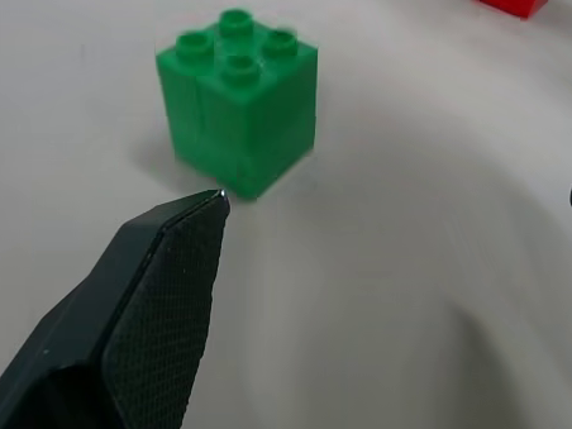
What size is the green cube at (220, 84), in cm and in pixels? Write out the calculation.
Physical span ≈ 5.1 cm
Endpoints: (167, 49), (313, 147)
Apparent span = sqrt((313 - 167)^2 + (147 - 49)^2) = 176 px
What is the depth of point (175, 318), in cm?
7.2
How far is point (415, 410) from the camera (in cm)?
10.6
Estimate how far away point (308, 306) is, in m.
0.12
